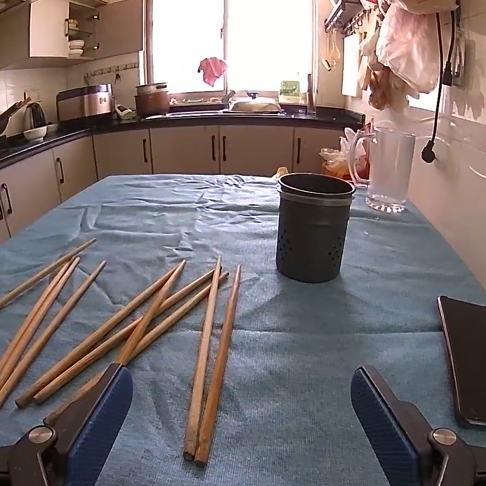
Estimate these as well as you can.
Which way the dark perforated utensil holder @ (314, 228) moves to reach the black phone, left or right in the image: right.
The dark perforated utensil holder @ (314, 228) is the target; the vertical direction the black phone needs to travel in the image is up.
